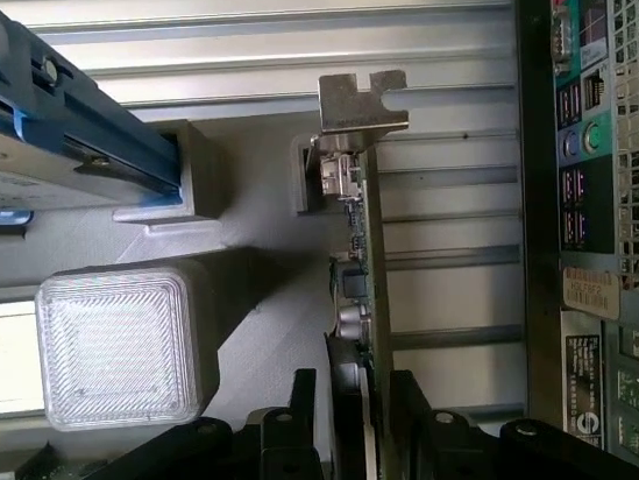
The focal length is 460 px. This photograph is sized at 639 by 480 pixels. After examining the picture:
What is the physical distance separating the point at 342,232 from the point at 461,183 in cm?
6.4

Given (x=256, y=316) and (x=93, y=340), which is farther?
(x=256, y=316)

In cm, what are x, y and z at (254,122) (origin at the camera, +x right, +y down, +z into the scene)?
(-3.1, -5.6, 22.0)

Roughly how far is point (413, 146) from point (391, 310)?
0.082 meters

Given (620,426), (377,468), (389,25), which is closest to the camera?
(377,468)

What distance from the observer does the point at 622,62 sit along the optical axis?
161 mm

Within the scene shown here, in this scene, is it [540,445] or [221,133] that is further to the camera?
[221,133]

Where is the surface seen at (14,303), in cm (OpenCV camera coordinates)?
(-13.7, 2.9, 20.4)

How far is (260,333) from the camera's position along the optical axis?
218mm

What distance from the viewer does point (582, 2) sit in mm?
182

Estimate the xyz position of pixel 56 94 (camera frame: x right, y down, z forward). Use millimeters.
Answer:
(-56, -31, 96)

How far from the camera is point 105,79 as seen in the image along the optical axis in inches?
8.86

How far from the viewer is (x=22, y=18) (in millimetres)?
224

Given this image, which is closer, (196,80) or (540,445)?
(540,445)

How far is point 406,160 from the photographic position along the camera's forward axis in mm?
226

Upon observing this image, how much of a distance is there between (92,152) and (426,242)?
0.515 ft

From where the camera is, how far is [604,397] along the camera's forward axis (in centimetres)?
20.5

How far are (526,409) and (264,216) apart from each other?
0.153m

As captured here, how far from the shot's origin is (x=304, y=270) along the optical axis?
0.219 metres

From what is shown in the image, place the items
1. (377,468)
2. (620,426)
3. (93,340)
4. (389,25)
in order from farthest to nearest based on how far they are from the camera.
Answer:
(389,25) → (620,426) → (377,468) → (93,340)

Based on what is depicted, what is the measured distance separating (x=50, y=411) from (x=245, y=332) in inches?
5.56

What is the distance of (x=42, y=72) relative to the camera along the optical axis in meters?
0.091
